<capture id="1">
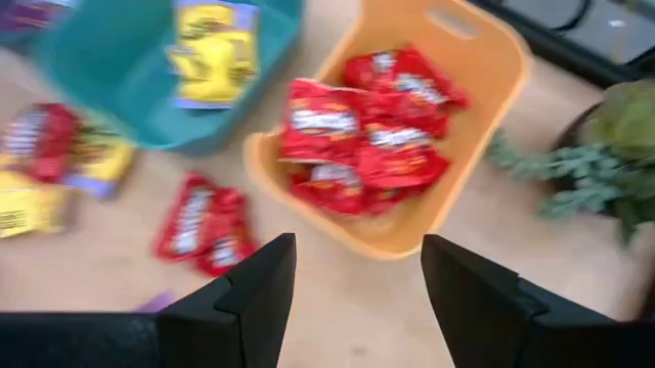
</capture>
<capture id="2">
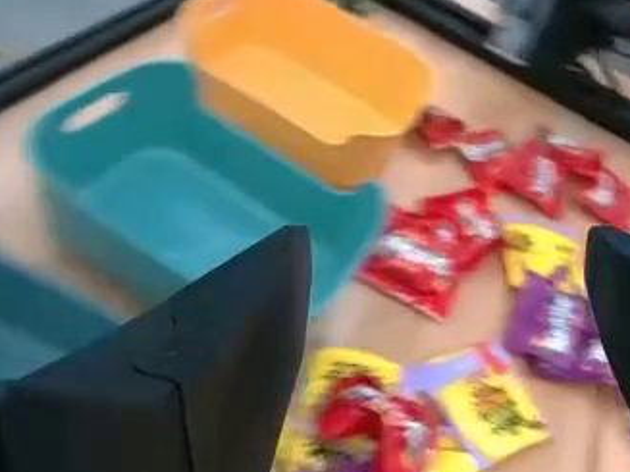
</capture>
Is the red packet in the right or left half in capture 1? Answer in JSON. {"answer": "left"}
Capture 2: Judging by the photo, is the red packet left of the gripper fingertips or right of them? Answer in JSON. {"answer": "right"}
